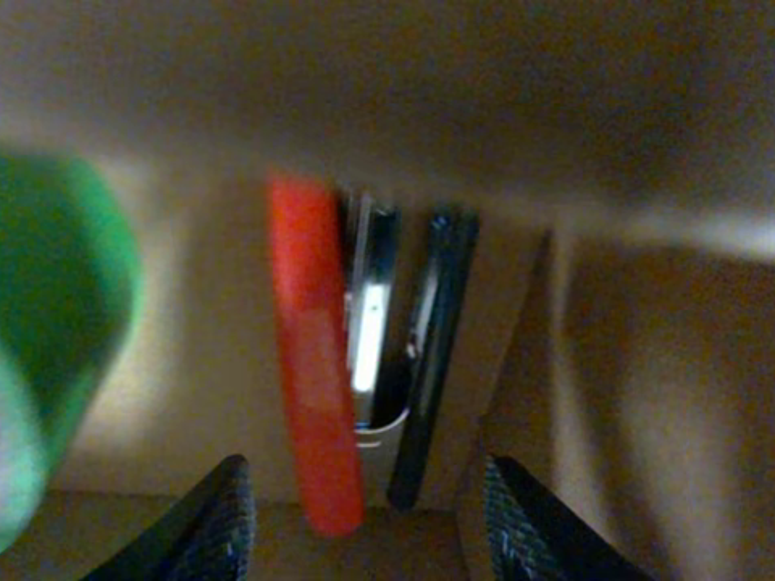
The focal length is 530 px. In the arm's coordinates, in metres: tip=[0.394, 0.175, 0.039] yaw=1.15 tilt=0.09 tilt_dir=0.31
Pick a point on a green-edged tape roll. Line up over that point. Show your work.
Green-edged tape roll: pixel (0, 273)
Spot straight below the gripper: (362, 352)
Gap right in the image ≈ -0.055 m
Gap up in the image ≈ 0.041 m
Image right, in the arm's axes = (cos(yaw), sin(yaw)) = (cos(1.15), sin(1.15)) = (0.408, 0.913)
Image up, in the arm's axes = (-sin(yaw), cos(yaw)) = (-0.913, 0.408)
Move = gap right × image right + gap up × image up = -0.055 × (0.408, 0.913) + 0.041 × (-0.913, 0.408) = (-0.060, -0.033) m
Goal = tip + move = (0.394, 0.175) + (-0.060, -0.033) = (0.334, 0.142) m
Distance to move = √((-0.060)² + (-0.033)²) = 0.068 m
Lined up already (within 0.02 m)? 0.068 ≥ 0.02, so no
